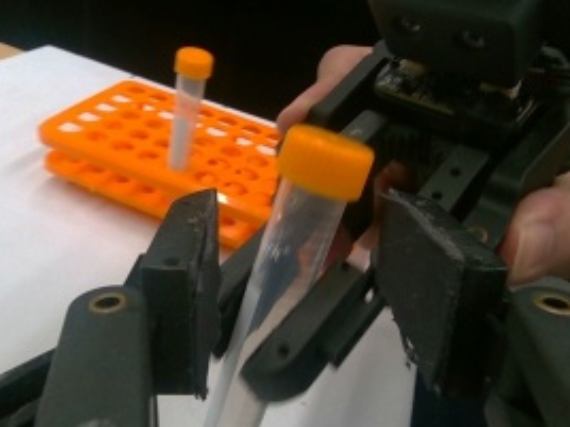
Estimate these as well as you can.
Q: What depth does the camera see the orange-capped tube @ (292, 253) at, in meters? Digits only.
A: 0.113
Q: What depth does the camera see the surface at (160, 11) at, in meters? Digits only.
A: 1.165
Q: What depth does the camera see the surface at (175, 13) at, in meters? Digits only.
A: 1.149
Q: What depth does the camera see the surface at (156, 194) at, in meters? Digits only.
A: 0.335
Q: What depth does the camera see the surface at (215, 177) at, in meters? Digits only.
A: 0.323
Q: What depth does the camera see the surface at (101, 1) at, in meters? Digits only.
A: 1.234
